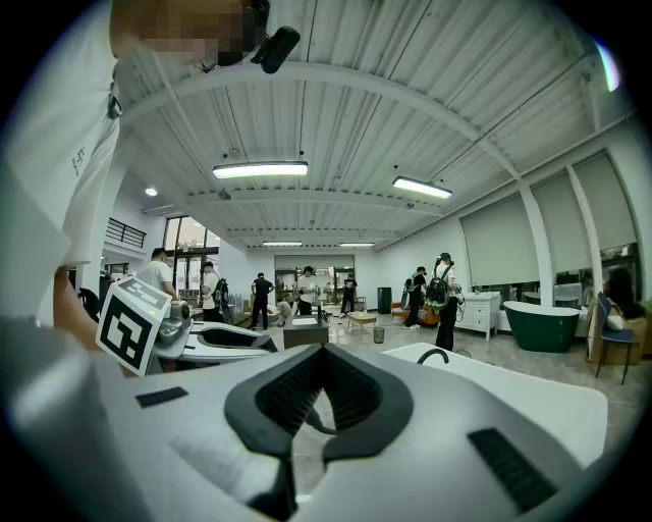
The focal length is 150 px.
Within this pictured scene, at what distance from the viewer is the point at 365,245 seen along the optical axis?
4904 mm

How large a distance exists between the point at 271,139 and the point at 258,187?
1.006 meters

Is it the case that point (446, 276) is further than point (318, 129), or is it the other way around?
point (446, 276)

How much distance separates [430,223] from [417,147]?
251.9cm

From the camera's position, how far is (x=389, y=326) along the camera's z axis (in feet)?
12.027

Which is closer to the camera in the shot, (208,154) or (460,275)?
(208,154)

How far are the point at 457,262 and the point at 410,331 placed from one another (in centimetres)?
195.3

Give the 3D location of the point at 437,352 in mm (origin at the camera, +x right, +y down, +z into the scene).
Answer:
(475, 371, 524)

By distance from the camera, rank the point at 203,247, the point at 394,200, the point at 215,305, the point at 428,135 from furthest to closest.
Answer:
the point at 203,247
the point at 394,200
the point at 215,305
the point at 428,135

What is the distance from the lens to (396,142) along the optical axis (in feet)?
4.918

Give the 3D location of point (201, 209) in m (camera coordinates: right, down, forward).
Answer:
(-2.441, -1.094, 2.431)

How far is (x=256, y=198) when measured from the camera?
2318 mm

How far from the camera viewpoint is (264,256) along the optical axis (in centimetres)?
534.7

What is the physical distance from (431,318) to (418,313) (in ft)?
1.386

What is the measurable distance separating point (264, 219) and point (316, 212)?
1280mm

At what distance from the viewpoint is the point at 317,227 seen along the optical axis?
4229 mm

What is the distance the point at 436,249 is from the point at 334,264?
3.253 metres

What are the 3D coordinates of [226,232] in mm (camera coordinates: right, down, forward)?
(-2779, -908, 3826)

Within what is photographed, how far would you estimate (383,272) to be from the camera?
5.974 metres

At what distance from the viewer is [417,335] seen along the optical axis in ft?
9.065

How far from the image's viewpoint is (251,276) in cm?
522.7

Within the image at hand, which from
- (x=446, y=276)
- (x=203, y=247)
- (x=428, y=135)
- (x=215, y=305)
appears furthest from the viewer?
(x=203, y=247)
